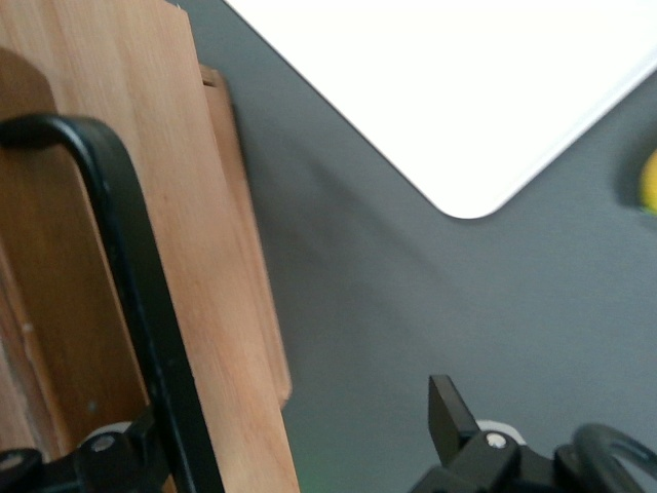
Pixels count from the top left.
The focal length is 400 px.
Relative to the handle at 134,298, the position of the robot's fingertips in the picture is lower.
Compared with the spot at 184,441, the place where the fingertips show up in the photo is higher.
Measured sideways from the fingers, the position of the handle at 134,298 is 4.2cm to the left.
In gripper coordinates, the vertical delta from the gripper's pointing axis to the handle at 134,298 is 4.6cm up.
